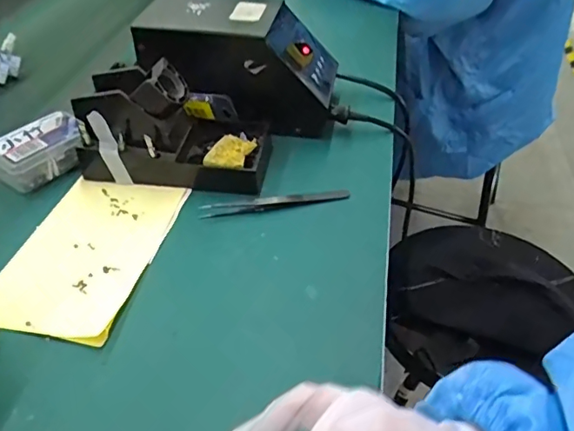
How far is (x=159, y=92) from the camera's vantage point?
17.10 inches

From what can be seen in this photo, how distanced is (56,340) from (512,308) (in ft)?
1.840

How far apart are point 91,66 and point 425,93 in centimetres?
69.1

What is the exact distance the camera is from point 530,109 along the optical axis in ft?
3.540

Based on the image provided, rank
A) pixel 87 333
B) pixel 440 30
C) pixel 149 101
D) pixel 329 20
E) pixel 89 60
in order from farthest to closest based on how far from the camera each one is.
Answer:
pixel 440 30
pixel 329 20
pixel 89 60
pixel 149 101
pixel 87 333

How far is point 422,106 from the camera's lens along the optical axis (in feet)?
3.485

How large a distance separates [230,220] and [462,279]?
15.78 inches

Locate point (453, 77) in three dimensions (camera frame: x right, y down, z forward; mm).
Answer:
(332, -275, 1045)

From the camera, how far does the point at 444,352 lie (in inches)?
27.17

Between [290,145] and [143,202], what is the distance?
15.3cm

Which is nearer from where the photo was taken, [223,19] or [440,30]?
[223,19]

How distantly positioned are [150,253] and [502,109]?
87.3 centimetres

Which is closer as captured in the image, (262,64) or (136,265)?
(136,265)

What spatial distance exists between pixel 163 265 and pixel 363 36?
625 millimetres

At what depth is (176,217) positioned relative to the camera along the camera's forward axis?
17.36 inches

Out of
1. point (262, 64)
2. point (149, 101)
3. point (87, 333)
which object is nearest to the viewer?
point (87, 333)

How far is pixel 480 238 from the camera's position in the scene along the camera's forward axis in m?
0.855

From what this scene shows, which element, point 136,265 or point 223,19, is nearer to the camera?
point 136,265

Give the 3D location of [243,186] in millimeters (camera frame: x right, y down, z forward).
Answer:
(-38, -26, 460)

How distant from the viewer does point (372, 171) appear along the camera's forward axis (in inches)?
19.54

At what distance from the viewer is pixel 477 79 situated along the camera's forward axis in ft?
3.369

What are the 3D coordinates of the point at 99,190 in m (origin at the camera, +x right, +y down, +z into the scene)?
(-0.167, -0.022, 0.468)

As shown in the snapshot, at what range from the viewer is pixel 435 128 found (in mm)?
1100
